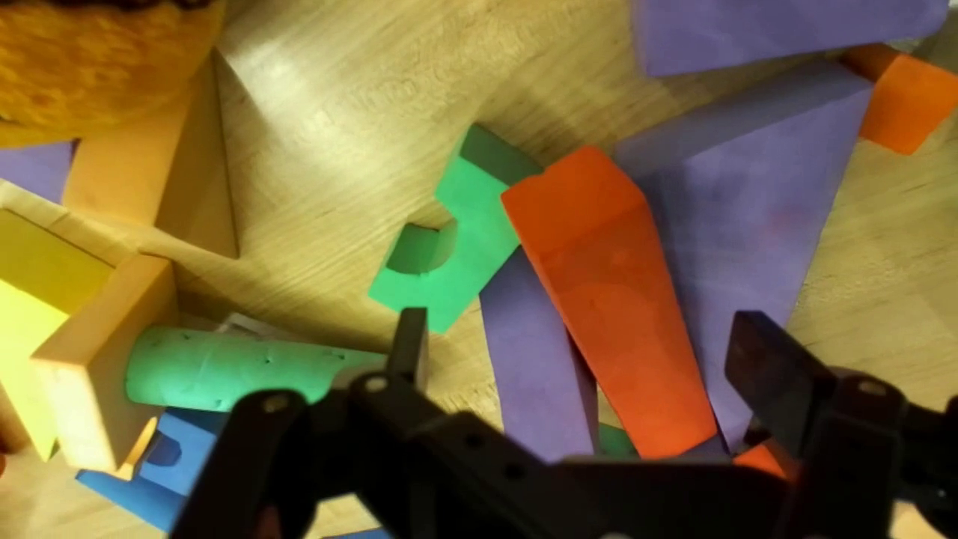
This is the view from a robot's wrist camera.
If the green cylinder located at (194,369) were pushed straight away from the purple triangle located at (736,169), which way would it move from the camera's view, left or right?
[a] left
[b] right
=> a
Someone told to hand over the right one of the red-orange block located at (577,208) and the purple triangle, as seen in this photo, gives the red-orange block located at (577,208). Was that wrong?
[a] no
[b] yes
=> b
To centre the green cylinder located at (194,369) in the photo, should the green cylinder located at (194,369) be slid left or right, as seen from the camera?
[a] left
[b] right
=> b
